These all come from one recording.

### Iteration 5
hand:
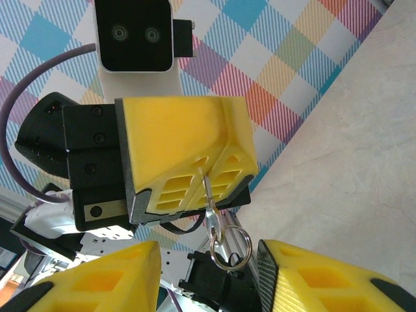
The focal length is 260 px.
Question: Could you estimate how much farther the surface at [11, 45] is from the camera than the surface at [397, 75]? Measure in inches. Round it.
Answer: 4


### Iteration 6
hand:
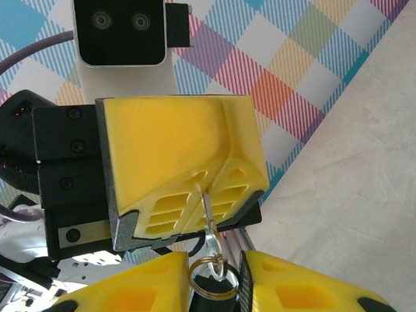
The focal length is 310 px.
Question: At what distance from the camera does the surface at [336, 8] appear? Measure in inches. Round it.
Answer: 27

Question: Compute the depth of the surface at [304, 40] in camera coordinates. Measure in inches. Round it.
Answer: 27

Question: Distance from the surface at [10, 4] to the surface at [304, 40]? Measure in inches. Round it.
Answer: 24

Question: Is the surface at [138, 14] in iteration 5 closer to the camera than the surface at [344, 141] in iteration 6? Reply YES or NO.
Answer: YES


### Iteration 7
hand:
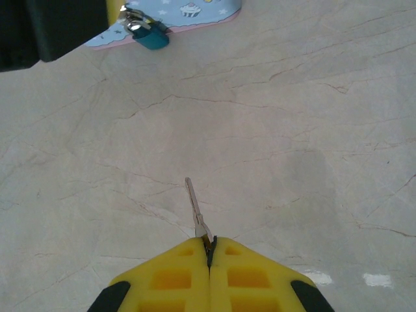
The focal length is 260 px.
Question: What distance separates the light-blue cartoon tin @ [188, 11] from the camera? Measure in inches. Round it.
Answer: 8

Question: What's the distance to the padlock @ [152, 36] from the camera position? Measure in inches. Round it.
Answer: 9

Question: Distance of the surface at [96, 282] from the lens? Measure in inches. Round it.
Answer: 11


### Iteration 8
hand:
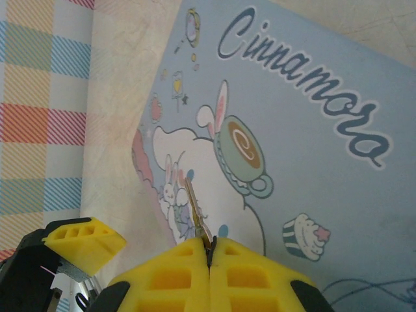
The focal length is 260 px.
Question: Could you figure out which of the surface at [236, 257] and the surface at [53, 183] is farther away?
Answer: surface at [53, 183]

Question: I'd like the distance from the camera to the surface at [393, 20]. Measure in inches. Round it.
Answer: 5

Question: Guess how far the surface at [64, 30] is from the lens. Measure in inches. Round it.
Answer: 24

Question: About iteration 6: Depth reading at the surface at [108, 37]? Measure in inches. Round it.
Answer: 6

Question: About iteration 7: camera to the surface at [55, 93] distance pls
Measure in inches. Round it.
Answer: 12

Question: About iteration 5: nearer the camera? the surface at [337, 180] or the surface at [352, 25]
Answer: surface at [337, 180]

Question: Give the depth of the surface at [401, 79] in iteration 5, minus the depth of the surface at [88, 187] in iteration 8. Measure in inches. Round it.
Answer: -5

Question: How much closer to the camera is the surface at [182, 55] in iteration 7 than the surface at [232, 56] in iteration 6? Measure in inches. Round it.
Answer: 17

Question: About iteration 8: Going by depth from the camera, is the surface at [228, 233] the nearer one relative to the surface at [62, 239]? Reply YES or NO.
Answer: YES

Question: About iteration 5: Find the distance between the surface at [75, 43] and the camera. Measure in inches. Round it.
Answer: 24

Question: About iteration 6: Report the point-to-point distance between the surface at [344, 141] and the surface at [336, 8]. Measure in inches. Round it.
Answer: 13

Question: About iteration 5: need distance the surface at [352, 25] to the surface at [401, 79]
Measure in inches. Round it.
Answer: 13

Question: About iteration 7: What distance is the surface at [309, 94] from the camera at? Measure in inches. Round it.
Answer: 8

